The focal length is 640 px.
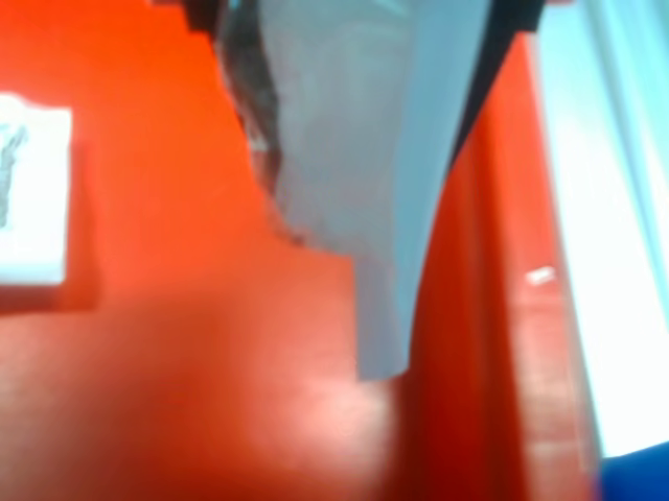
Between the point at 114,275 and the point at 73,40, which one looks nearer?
the point at 114,275

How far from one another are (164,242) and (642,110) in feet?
0.720

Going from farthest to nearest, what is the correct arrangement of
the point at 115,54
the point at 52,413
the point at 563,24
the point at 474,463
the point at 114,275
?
the point at 563,24, the point at 115,54, the point at 114,275, the point at 52,413, the point at 474,463

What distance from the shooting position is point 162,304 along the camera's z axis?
229mm

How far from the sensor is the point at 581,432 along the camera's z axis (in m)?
0.148

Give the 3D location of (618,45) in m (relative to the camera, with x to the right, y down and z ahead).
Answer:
(0.136, -0.095, 0.308)

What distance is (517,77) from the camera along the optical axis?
18.7cm

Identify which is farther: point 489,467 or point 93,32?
point 93,32

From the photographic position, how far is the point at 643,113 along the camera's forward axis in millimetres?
292

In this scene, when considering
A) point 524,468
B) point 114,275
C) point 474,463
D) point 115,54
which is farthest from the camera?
point 115,54

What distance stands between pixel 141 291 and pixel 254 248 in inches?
1.71

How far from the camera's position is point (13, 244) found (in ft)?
0.676

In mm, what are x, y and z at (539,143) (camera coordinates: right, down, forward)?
(57, -28, 178)

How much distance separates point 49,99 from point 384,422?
0.181 m

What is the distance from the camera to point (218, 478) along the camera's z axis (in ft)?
0.680

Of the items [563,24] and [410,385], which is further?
[563,24]

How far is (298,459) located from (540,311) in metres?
0.100

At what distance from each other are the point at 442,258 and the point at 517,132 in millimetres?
48

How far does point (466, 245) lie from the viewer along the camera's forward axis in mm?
186

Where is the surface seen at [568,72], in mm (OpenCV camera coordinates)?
(108, -79, 297)

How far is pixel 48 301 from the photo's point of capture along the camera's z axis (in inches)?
8.82

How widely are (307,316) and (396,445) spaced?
0.178 feet

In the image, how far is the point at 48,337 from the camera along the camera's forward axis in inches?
8.63
